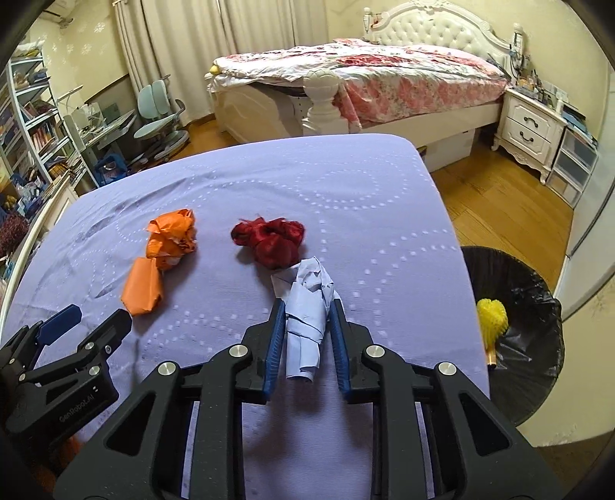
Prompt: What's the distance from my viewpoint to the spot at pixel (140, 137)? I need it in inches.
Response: I'd estimate 61.4 in.

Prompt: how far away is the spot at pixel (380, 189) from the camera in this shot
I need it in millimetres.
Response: 192 mm from the camera.

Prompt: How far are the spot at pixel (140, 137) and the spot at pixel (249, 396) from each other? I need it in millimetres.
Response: 2355 mm or so.

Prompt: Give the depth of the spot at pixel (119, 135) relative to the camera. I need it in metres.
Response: Roughly 1.306 m.

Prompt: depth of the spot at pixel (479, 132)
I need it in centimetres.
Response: Estimated at 123.8 cm.

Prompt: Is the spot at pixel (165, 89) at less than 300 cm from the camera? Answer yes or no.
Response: yes

